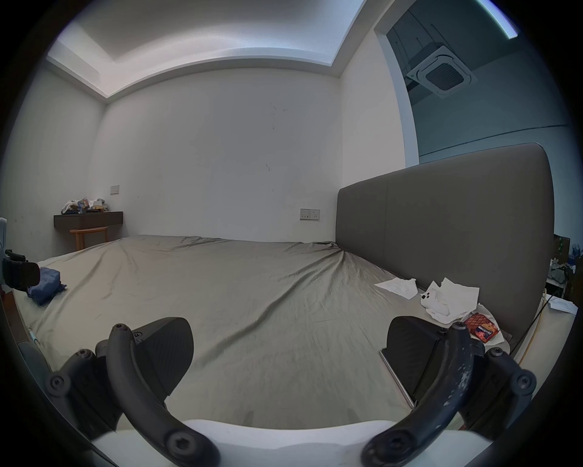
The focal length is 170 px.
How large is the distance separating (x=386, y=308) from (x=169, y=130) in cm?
214.2

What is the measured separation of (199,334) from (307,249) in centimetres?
99.9

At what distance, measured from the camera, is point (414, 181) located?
1.868 feet

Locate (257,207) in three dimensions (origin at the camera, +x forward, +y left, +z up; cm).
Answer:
(146.1, 29.6, 22.9)

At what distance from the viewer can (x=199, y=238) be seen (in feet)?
4.484

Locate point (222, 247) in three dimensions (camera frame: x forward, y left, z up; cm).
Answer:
(113.2, 47.9, -9.2)

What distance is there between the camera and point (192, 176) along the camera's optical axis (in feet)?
4.436

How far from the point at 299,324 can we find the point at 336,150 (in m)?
1.549

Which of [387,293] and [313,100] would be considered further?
[313,100]

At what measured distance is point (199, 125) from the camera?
129.4 centimetres

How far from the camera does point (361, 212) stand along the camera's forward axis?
1.046 m

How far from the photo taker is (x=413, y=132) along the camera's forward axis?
69.3 cm

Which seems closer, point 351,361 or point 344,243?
point 351,361

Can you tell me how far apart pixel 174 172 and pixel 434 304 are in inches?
77.90

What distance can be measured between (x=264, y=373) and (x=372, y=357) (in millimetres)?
204

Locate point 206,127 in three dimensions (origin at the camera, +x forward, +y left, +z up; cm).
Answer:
(130.7, 80.7, 101.3)

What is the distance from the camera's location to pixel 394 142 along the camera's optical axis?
763 millimetres

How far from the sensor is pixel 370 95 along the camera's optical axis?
89.8cm

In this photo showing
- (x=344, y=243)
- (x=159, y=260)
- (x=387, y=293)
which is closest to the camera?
(x=387, y=293)

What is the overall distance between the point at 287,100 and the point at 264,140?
1.686 ft

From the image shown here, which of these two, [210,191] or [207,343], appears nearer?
[207,343]

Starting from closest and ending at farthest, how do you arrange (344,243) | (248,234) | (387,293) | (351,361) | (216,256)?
(351,361), (387,293), (216,256), (344,243), (248,234)

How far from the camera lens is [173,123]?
49.04 inches
